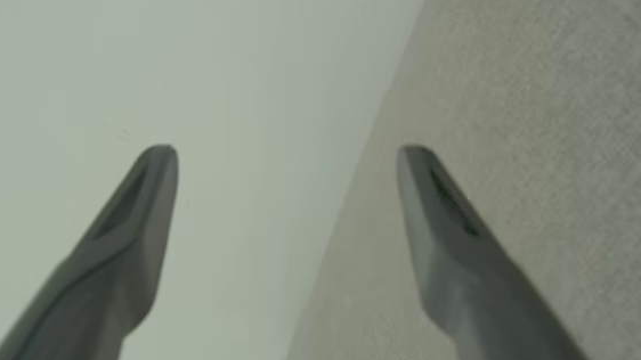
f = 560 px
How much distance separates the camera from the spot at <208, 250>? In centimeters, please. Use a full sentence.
Relative to the camera, the spot at <208, 250> sits at a depth of 88.7 cm.

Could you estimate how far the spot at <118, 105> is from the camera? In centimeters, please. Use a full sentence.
The camera sees the spot at <118, 105> at a depth of 70.0 cm.

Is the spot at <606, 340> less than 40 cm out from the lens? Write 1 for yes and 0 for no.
1

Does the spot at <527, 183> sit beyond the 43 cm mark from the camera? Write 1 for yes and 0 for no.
0

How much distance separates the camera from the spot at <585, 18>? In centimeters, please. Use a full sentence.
The spot at <585, 18> appears at a camera distance of 21.7 cm.

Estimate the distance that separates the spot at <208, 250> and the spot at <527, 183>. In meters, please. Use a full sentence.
The straight-line distance between the spot at <208, 250> and the spot at <527, 183> is 0.707 m.

